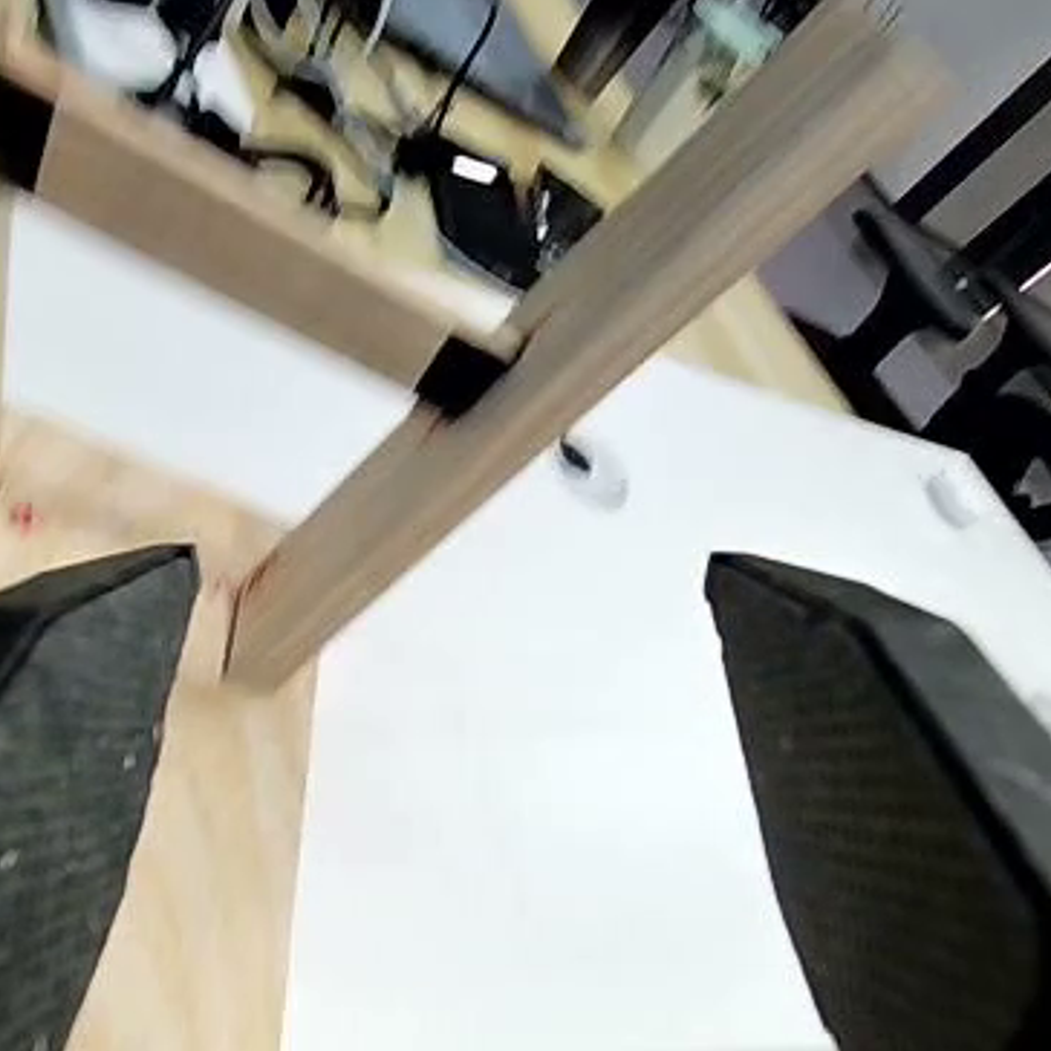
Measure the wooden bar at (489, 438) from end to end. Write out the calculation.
Actual size ≈ 23.0 cm
Endpoints: (241, 681), (896, 41)
Size in the image = √((896 − 241)² + (681 − 41)²) = 916 px
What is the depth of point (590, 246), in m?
0.21
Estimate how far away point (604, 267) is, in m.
0.20
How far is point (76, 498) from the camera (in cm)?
28.7
